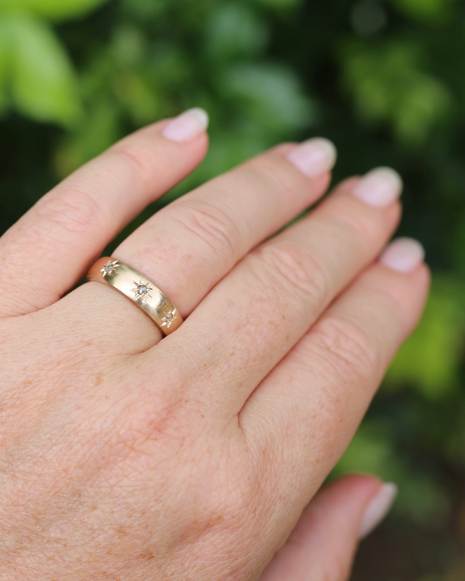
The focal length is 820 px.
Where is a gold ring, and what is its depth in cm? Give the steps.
Location: (137, 292)
Endpoints: (97, 261), (180, 325)
Apparent size = √((180 − 97)² + (325 − 261)²) = 105 px
Actual size ≈ 2.0 cm
Depth = focal length × actual size / apparent size = 820 × 2.0 / 105 = 15.6 cm
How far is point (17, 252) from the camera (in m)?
0.161
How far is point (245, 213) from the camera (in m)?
0.176
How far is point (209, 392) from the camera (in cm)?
15.3
